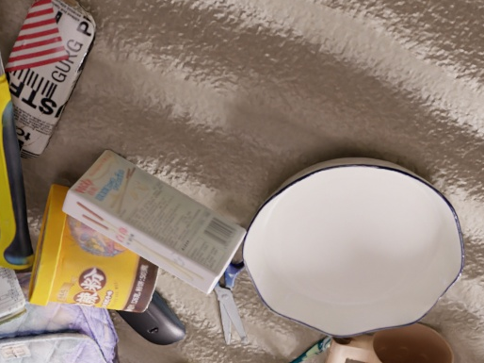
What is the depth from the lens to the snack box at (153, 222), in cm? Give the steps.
Edge pixels: (80, 177), (229, 265)
Actual size across the line of sight ≈ 15.9 cm
Size in the image = √((229 − 80)² + (265 − 177)²) = 173 px
Focal length ≈ 860 px
Depth = focal length × actual size / size in the image = 860 × 15.9 / 173 = 79.0 cm
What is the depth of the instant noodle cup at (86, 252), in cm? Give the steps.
Edge pixels: (37, 245), (158, 269)
Actual size across the line of sight ≈ 12.1 cm
Size in the image = √((158 − 37)² + (269 − 245)²) = 123 px
Depth = focal length × actual size / size in the image = 860 × 12.1 / 123 = 84.6 cm
